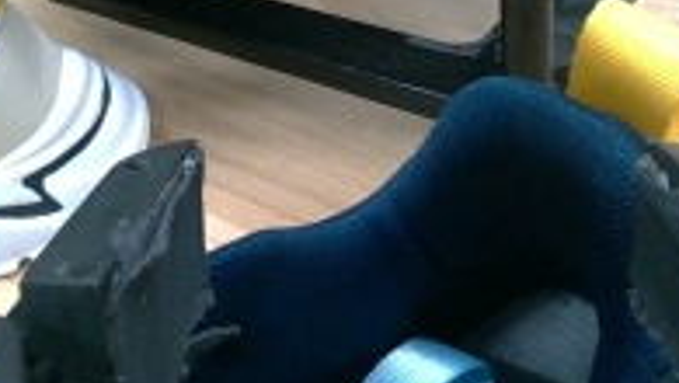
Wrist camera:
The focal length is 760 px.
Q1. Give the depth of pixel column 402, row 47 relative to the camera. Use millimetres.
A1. 287mm

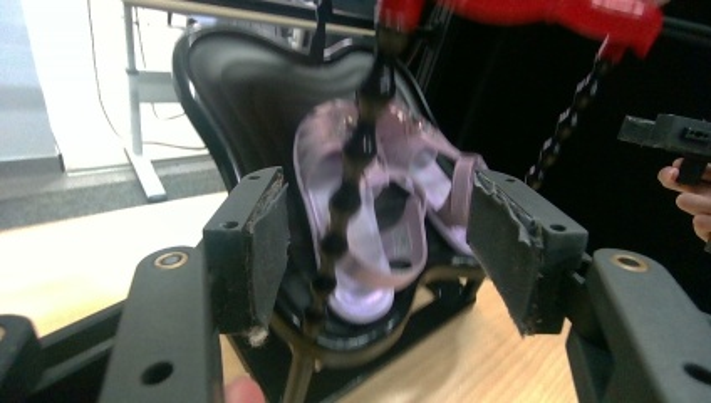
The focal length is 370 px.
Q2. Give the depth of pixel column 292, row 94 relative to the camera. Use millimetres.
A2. 335mm

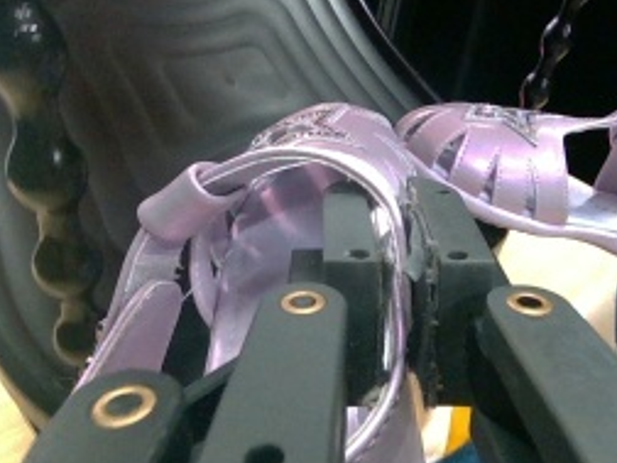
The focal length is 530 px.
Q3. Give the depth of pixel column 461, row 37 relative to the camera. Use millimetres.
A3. 1474mm

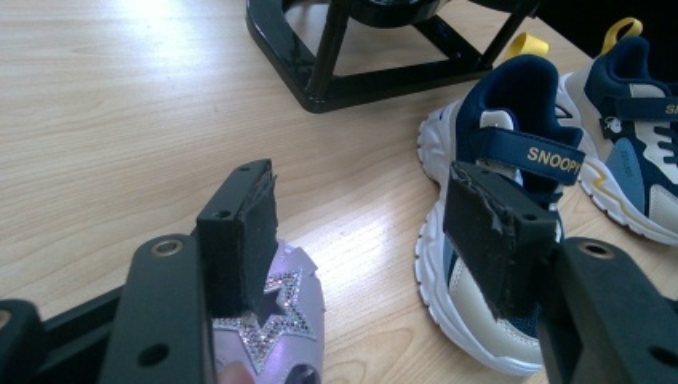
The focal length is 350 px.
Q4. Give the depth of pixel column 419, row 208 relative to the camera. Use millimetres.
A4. 270mm

